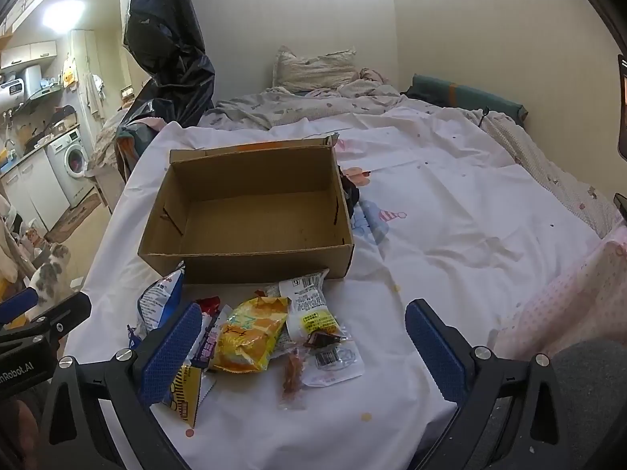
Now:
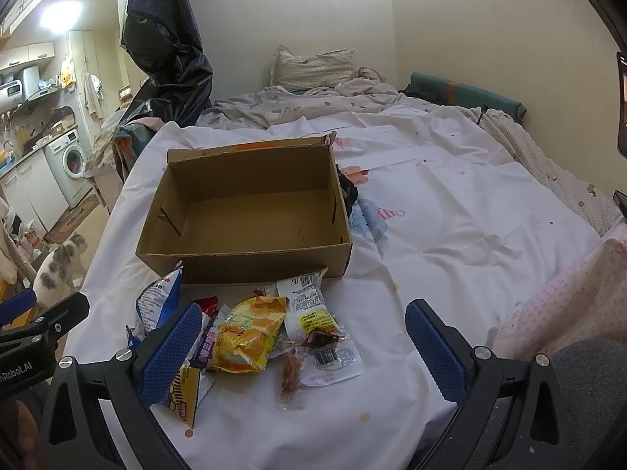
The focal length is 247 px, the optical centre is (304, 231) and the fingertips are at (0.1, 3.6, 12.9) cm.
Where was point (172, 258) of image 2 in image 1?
[174, 258]
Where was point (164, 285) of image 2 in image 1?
[166, 285]
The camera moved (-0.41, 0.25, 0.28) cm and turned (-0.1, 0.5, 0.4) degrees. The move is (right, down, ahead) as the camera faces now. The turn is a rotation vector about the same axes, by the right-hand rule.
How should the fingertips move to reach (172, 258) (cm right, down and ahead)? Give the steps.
Same point in image 1: (174, 258)
Lens distortion: too large to triangulate
Estimated depth: about 27.2 cm
Right of the camera: about -16.2 cm
Down from the camera: about 3.3 cm
From the fingertips = (right, down, depth) - fingertips = (-16.2, 3.3, 27.2) - (0.1, 3.6, 12.9) = (-16.3, -0.3, 14.3) cm
Between the fingers? no
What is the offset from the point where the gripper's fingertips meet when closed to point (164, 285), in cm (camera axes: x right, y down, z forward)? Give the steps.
Same point in image 1: (166, 285)
Lens distortion: too large to triangulate
Estimated depth: about 25.5 cm
Right of the camera: about -16.6 cm
Down from the camera: about 6.4 cm
From the fingertips = (right, down, depth) - fingertips = (-16.6, 6.4, 25.5) - (0.1, 3.6, 12.9) = (-16.7, 2.8, 12.6) cm
Between the fingers? no
